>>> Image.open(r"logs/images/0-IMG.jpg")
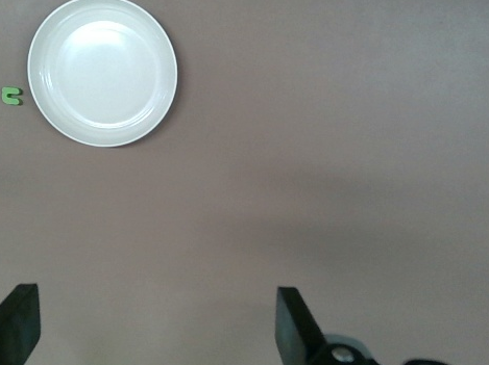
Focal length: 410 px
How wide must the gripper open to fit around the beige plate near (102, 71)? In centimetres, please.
20.1 cm
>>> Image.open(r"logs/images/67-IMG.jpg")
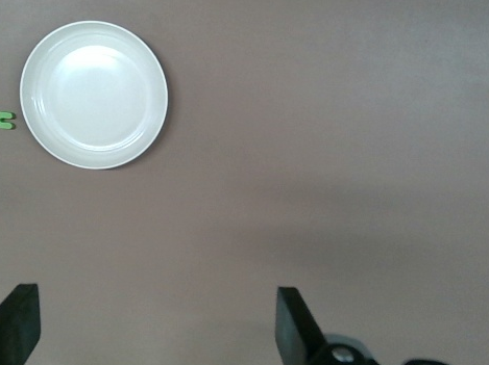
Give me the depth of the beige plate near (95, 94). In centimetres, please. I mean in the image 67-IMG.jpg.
56.0 cm
